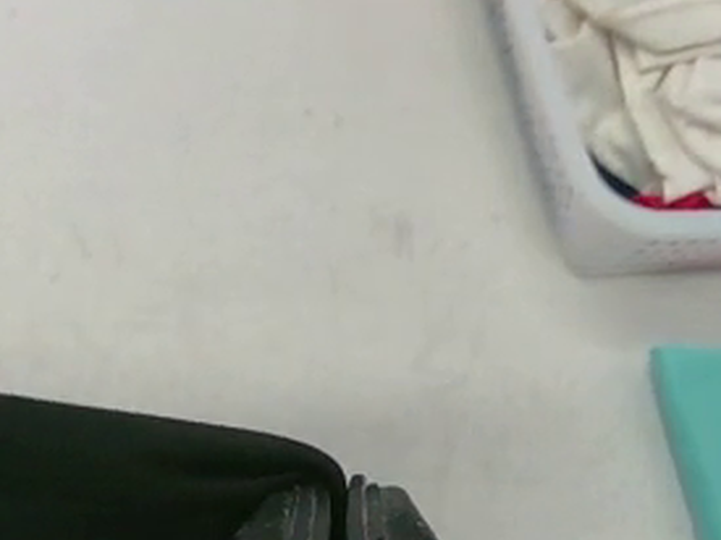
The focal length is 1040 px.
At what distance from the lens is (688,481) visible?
490mm

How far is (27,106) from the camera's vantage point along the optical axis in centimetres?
56.5

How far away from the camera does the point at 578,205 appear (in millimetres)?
477

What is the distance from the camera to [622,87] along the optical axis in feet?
1.828

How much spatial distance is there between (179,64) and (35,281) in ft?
0.522

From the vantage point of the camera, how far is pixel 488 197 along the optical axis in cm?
57.5

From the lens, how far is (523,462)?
1.627 feet

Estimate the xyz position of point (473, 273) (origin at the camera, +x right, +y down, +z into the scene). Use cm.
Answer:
(5.9, 0.3, 54.8)

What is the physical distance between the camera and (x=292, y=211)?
1.818 ft

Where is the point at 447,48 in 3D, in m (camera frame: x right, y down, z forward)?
(0.051, -0.130, 0.628)

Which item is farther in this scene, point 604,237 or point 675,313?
point 675,313

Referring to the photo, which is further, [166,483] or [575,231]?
[575,231]

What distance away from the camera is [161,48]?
599 mm

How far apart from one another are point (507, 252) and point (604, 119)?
8.9cm

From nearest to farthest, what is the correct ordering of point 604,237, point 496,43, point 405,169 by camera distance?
point 604,237 → point 405,169 → point 496,43

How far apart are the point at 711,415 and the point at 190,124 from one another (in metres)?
0.313

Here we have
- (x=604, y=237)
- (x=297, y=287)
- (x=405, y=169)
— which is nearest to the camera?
(x=604, y=237)

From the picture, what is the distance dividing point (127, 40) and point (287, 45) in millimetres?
91

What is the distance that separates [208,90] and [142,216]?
91 mm

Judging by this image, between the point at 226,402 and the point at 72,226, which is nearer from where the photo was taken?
the point at 226,402

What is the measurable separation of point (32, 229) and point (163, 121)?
96 mm

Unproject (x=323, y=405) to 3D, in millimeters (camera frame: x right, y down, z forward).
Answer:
(-18, 66, 498)

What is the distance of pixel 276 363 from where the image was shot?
507 mm
